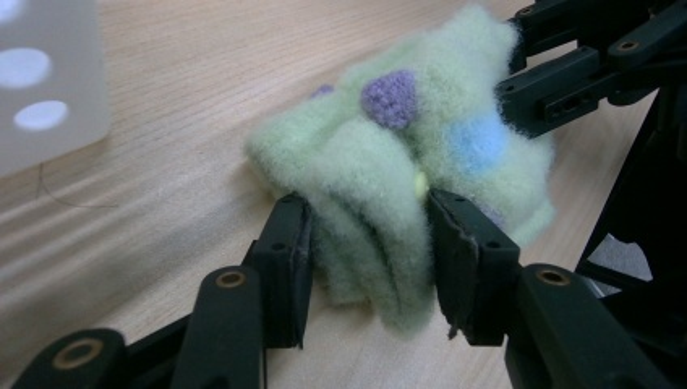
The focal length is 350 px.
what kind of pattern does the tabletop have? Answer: a light wood grain
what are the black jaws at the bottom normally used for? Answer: they're used for gripping and picking things up.
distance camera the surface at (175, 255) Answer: The surface at (175, 255) sits about 9.4cm away.
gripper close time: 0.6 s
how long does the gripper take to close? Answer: it takes 0.6 s to close.
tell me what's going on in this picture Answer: black robot grippers are holding a fuzzy pale green plush item with purple and blue spots over a light surface.
